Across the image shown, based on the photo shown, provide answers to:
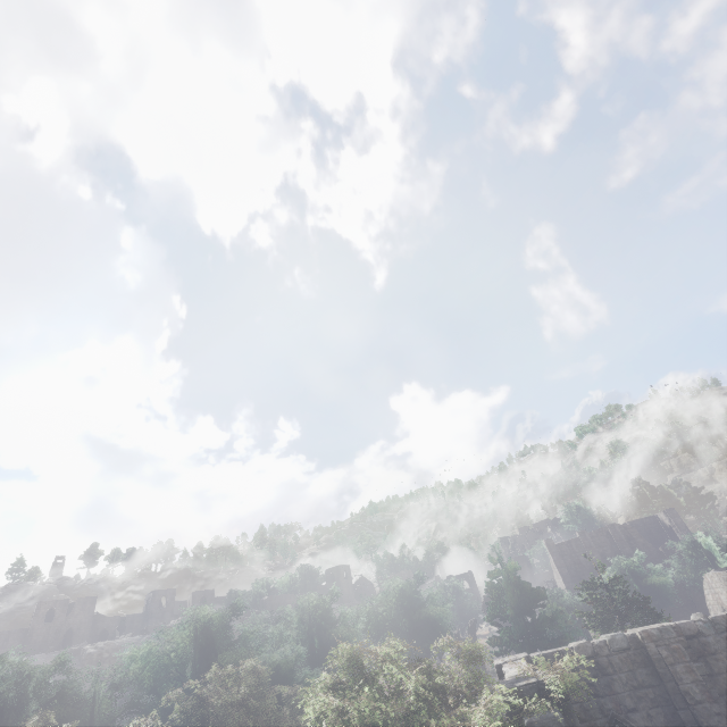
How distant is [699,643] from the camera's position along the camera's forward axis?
12.0 m

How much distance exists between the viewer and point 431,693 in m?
9.06

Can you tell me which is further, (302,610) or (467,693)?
(302,610)

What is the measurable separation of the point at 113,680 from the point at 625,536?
207 ft

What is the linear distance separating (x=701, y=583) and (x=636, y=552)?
22.2 ft

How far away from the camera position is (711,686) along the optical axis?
11.3 m

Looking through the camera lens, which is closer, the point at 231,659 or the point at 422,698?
the point at 422,698

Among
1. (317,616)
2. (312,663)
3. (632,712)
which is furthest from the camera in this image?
(317,616)

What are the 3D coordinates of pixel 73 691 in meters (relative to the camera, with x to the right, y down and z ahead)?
(-21.48, 24.26, 26.91)

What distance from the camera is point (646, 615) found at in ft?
58.6

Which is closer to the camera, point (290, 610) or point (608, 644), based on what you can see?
point (608, 644)

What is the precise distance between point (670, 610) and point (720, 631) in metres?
52.0

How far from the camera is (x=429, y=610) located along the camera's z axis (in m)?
40.8

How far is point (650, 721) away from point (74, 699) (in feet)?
122

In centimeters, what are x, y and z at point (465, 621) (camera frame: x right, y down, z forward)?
(1763, 4481, 6303)

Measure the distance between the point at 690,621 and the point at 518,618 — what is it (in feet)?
52.2

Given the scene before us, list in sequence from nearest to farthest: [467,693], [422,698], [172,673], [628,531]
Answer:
[422,698] → [467,693] → [172,673] → [628,531]

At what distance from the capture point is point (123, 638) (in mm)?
74500

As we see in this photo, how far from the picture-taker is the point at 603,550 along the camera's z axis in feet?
175

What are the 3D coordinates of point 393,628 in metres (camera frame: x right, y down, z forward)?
(3.33, 29.35, 40.22)

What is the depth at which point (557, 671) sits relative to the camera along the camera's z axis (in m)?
8.86

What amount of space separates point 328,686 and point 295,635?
3323 cm

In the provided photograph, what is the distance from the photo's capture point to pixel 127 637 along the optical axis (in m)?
74.9
